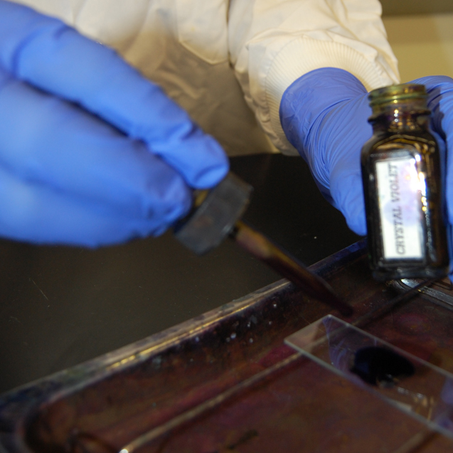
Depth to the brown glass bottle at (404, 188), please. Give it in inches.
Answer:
9.2in
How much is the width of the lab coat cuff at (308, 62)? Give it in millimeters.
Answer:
71mm
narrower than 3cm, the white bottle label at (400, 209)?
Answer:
yes
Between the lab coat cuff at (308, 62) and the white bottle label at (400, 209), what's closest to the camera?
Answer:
the white bottle label
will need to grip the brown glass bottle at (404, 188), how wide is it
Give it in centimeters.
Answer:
2.9cm
